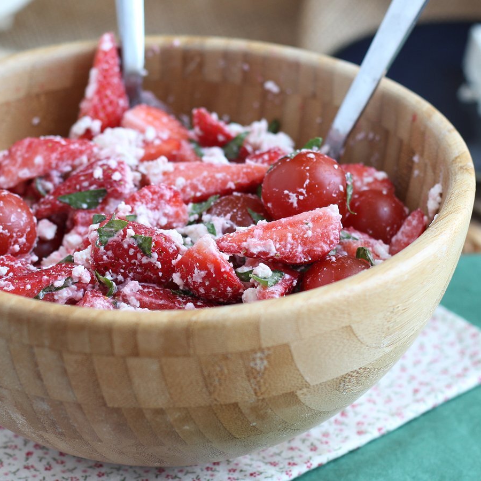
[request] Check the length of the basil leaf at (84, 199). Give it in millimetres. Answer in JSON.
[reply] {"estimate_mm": 17}
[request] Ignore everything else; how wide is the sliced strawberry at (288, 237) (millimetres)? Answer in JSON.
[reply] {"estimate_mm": 15}
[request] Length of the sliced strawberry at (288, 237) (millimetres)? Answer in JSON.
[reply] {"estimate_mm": 41}
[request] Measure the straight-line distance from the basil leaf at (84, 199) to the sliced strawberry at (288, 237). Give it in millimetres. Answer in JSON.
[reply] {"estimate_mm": 85}
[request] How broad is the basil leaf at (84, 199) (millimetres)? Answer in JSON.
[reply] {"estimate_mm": 7}
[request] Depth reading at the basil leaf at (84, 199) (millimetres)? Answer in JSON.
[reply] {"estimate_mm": 409}
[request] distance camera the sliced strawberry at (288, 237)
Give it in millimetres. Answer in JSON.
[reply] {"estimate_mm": 364}
